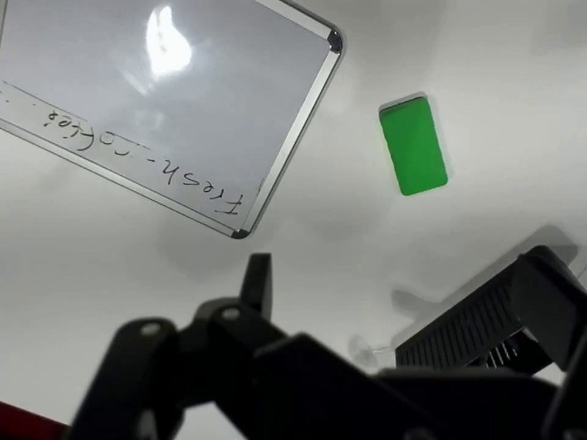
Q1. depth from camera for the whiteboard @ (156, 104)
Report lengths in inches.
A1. 20.7 in

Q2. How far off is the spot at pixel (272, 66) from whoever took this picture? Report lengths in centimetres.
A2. 49.3 cm

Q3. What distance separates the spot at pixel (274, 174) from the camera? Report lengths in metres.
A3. 0.548 m

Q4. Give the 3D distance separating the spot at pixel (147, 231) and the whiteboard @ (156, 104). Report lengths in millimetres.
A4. 174 mm

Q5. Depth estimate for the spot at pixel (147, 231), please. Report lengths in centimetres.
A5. 60.6 cm

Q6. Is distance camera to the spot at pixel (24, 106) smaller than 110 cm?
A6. Yes

